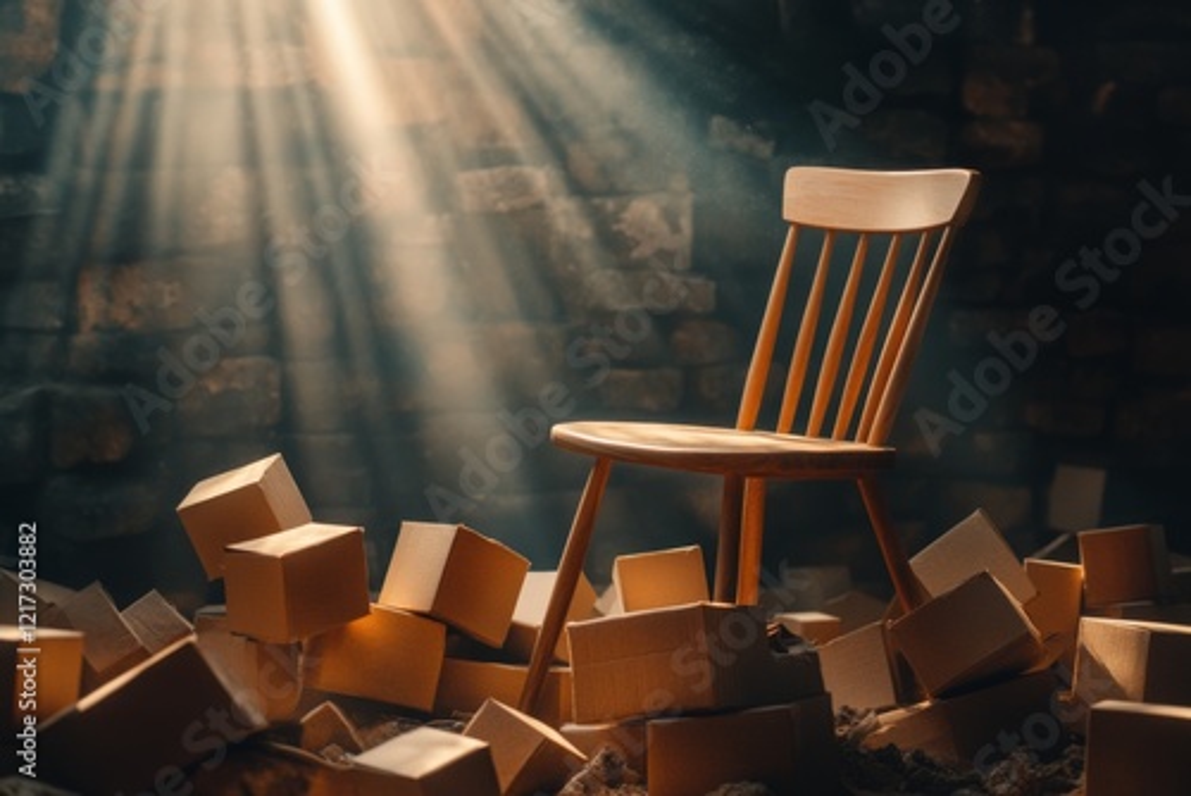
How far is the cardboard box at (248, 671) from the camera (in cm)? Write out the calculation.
Endpoints: (200, 609), (295, 716)
True size ≈ 25.9 cm
Size in pixels = √((295 − 200)² + (716 − 609)²) = 143 px
Focal length ≈ 1570 px
Depth = focal length × true size ÷ size in pixels = 1570 × 25.9 ÷ 143 = 284.4 cm
